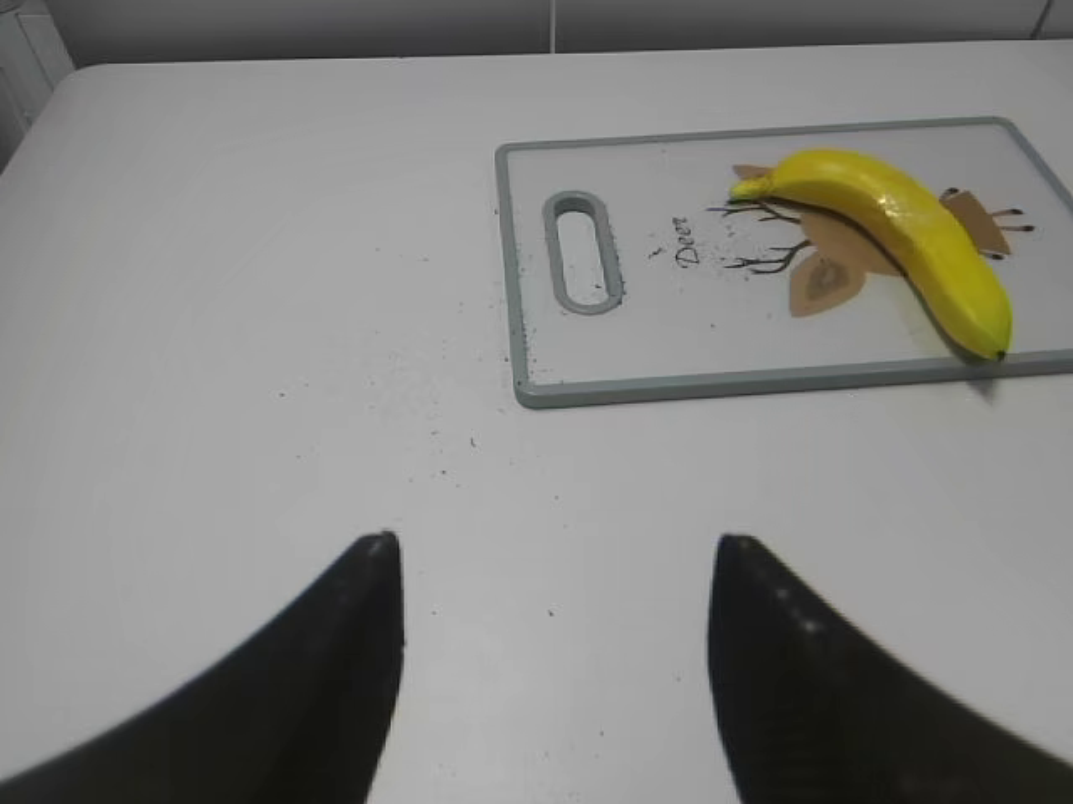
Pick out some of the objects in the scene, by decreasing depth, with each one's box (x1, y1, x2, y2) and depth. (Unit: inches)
white cutting board: [496, 119, 1073, 407]; 18.2 in
yellow banana: [731, 149, 1013, 360]; 17.2 in

